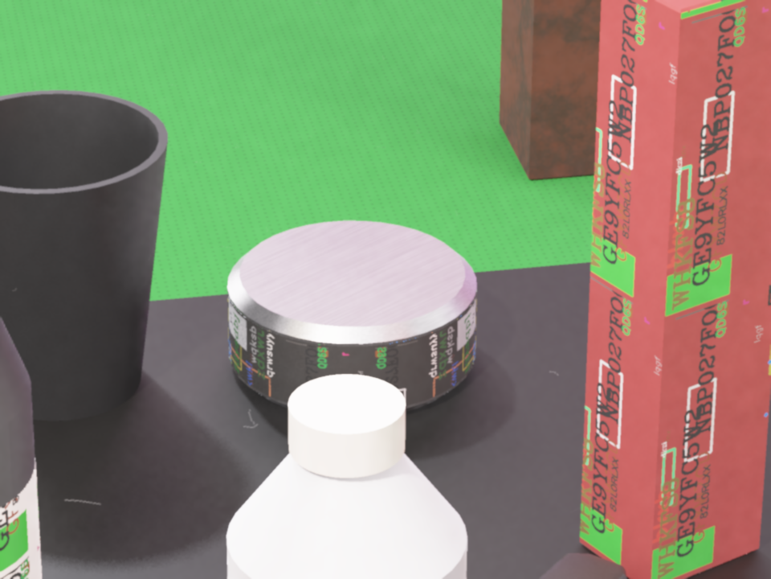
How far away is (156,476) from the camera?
3.436 ft

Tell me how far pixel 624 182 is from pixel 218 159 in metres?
2.490

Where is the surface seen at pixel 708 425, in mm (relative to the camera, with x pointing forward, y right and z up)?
(972, 97, -41)

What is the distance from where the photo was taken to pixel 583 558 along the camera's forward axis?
38.62 inches

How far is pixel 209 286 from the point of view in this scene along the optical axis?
316.5 cm

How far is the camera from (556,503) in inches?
40.70

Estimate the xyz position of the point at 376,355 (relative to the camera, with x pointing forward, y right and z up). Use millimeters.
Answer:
(1065, -3, -22)

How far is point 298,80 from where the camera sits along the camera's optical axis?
3594 millimetres

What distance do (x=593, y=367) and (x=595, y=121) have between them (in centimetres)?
238.5

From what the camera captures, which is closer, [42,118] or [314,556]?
[314,556]

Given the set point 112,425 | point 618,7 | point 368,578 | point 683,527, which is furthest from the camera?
point 112,425

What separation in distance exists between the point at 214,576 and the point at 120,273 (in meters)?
0.116

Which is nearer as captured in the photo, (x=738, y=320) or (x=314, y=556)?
(x=314, y=556)

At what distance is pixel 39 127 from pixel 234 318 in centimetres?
9.3

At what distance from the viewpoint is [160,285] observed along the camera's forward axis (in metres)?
3.168

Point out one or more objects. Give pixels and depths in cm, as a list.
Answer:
- cup (79,244): 103.8 cm

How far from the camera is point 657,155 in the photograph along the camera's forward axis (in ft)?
3.028

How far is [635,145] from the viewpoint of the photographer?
0.930 m
